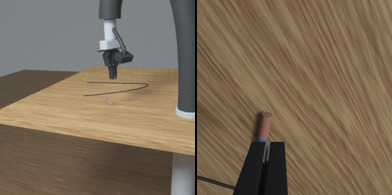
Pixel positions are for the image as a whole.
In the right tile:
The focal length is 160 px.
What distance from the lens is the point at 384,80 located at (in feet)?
0.698

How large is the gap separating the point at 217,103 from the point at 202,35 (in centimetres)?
8.7

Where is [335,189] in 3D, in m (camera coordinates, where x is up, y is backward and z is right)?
(-0.163, -0.289, 0.072)

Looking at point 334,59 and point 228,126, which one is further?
point 228,126

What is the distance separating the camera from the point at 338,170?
271 millimetres

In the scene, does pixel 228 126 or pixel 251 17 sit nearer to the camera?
pixel 251 17

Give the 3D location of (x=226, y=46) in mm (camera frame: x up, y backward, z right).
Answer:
(60, -190, -81)

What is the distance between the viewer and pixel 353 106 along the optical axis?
22.6cm

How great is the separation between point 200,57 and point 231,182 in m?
0.214

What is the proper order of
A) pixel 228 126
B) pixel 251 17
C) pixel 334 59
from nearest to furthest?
pixel 251 17
pixel 334 59
pixel 228 126

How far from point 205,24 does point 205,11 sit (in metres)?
0.013

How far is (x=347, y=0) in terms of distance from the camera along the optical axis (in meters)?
0.176

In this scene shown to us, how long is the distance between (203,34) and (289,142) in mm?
185

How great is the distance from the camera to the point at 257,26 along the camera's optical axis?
18.2cm

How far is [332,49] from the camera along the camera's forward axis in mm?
195

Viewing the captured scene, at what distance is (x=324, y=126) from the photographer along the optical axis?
0.777 feet

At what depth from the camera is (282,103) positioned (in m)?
0.221

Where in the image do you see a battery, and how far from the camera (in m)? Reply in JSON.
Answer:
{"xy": [264, 126], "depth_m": 0.218}
